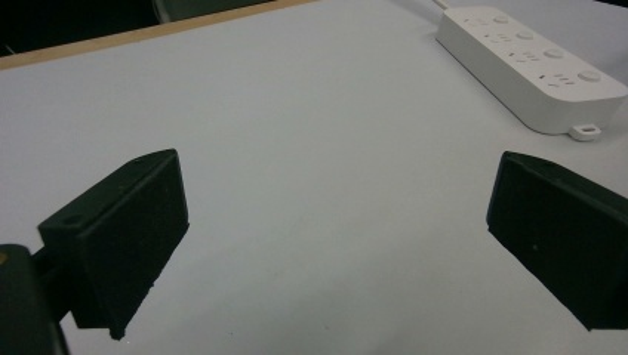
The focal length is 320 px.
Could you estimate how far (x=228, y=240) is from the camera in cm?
18.9

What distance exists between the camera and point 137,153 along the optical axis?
9.81 inches

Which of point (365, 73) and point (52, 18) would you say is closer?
point (365, 73)

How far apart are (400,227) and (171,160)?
147 mm

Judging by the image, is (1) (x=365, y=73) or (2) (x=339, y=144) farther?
(1) (x=365, y=73)

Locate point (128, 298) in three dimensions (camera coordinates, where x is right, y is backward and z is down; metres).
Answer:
(-0.039, -0.067, 0.026)

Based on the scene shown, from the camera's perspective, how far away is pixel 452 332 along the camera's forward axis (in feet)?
0.489

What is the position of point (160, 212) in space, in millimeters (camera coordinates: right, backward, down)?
(-37, -78, 9)

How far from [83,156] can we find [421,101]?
0.288 m

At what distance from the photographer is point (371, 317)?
15.5 centimetres

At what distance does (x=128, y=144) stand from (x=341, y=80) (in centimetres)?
20.4

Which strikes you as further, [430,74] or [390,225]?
[430,74]

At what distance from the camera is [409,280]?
0.553ft

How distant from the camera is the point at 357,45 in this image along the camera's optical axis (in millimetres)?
385

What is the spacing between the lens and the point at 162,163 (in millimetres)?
81

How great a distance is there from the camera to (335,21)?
0.445 metres

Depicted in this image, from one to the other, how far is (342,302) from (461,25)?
1.051 feet
